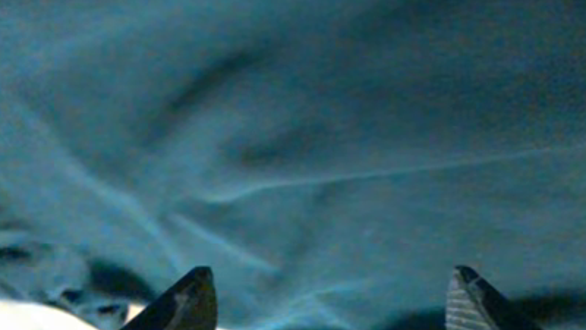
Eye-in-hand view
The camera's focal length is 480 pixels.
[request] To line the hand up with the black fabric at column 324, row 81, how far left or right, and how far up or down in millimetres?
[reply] Left: 3 millimetres / up: 14 millimetres
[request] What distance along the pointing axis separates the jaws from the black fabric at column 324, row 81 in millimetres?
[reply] 96 millimetres
